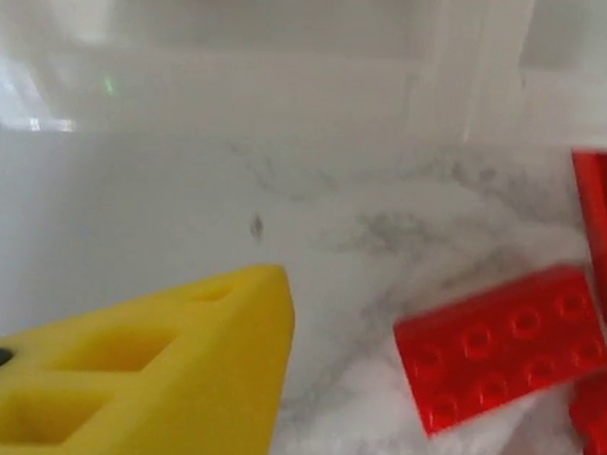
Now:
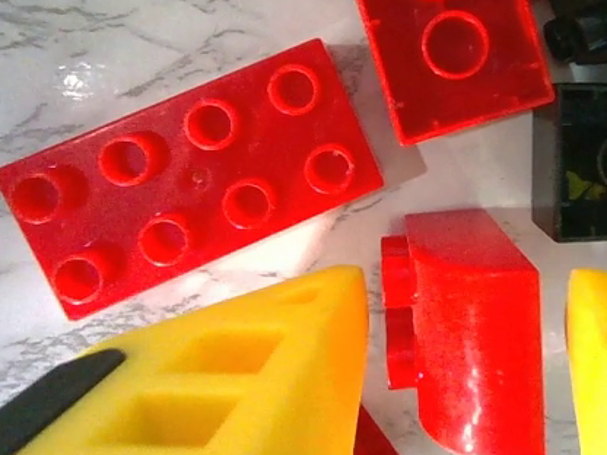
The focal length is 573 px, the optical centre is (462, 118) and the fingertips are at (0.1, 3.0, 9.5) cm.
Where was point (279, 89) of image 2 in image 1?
[565, 304]
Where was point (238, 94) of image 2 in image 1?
[542, 304]
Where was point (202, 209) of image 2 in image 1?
[515, 371]
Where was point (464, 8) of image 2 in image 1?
out of view
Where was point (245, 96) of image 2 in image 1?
[546, 307]
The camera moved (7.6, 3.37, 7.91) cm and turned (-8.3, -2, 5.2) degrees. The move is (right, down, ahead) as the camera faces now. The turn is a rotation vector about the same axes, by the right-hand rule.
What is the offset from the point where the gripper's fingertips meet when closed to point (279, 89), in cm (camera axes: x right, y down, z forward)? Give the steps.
Same point in image 1: (565, 304)
Lens distortion: small
With the camera's turn undone = (565, 304) rotated by (8.3, 2, -5.2) degrees = (594, 206)
Shift in x = 594 - 279 = 315 px
Pixels from centre = 594 - 462 = 132 px
Depth = (focal length × move right - pixels from centre × move ahead) / shift = (573 × 7.6 - 132 × 7.91) / 315 = (4354.8 - 1044.12) / 315 = 3310.68 / 315 = 10.5 cm
Right of the camera = (x - centre x) × depth / focal length = (279 - 462) × 10.5 / 573 = -3.4 cm
Down from the camera = (y - centre y) × depth / focal length = (89 - 118) × 10.5 / 573 = -0.5 cm
Offset = (right, down, depth) - fingertips = (-3.4, -0.5, 10.5) - (0.1, 3.0, 9.5) = (-3.5, -3.5, 1.0) cm
Between the fingers? no
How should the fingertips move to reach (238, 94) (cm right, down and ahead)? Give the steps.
Same point in image 1: (542, 304)
Lens distortion: small
With the camera's turn undone = (542, 304) rotated by (8.3, 2, -5.2) degrees = (572, 208)
Shift in x = 572 - 238 = 334 px
Pixels from centre = 572 - 462 = 110 px
Depth = (focal length × move right - pixels from centre × move ahead) / shift = (573 × 7.6 - 110 × 7.91) / 334 = (4354.8 - 870.1) / 334 = 3484.7 / 334 = 10.4 cm
Right of the camera = (x - centre x) × depth / focal length = (238 - 462) × 10.4 / 573 = -4.1 cm
Down from the camera = (y - centre y) × depth / focal length = (94 - 118) × 10.4 / 573 = -0.4 cm
Offset = (right, down, depth) - fingertips = (-4.1, -0.4, 10.4) - (0.1, 3.0, 9.5) = (-4.2, -3.4, 0.9) cm
Between the fingers? no
